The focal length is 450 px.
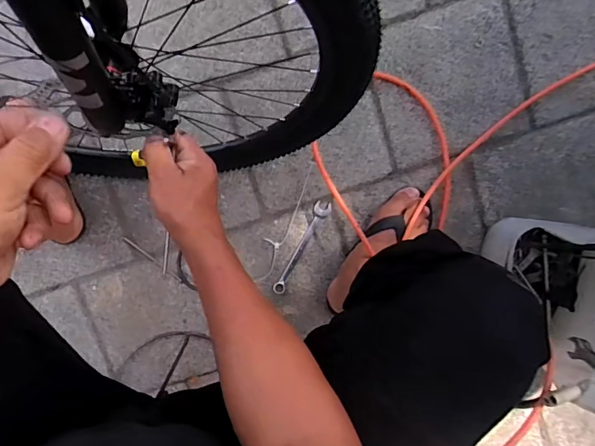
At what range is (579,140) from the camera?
0.831 m

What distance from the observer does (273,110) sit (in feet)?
2.617

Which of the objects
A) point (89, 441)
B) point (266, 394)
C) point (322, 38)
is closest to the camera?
point (89, 441)

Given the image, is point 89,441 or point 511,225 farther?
point 511,225

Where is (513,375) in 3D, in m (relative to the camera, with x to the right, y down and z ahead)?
(0.173, 0.124, 0.376)

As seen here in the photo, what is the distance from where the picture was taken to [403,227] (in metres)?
0.791

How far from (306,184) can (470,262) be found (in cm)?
44.6

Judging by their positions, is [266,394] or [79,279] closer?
[266,394]

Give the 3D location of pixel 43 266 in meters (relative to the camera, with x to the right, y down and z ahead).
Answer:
(-0.479, 0.083, 0.807)

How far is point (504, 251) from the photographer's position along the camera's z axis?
76.0 cm

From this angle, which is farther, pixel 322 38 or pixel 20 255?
pixel 20 255

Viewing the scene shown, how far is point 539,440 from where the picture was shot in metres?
0.895

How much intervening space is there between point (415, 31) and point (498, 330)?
0.592 meters

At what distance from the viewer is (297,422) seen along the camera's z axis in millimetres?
343

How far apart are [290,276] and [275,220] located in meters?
0.110

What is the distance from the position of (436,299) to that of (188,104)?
57.0 centimetres

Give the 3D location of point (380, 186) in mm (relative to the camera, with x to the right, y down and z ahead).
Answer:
(144, -63, 833)

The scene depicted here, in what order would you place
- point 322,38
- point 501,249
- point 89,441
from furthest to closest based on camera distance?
point 501,249 > point 322,38 > point 89,441

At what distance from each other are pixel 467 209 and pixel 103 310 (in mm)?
699

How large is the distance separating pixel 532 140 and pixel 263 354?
676 millimetres

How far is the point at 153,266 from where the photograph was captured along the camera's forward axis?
0.832 m

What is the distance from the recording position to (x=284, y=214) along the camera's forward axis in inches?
32.55

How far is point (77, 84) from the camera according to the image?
1.202 ft
